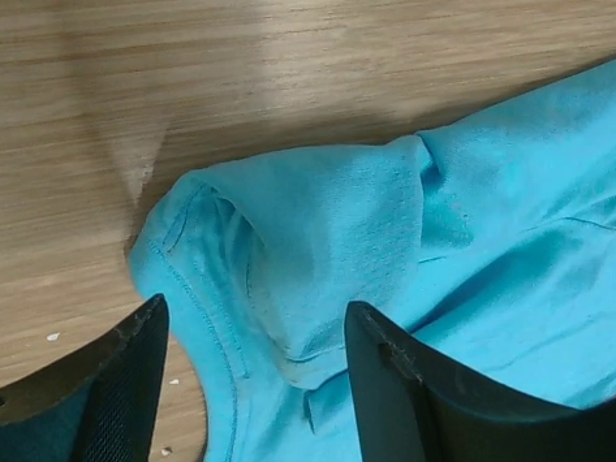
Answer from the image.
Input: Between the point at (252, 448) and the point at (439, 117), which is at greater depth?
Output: The point at (252, 448)
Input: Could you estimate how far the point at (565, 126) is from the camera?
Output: 21.6 cm
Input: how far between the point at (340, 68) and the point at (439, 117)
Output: 4.8 cm
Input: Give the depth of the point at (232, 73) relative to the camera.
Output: 14.8 cm
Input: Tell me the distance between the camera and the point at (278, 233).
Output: 15.9 cm
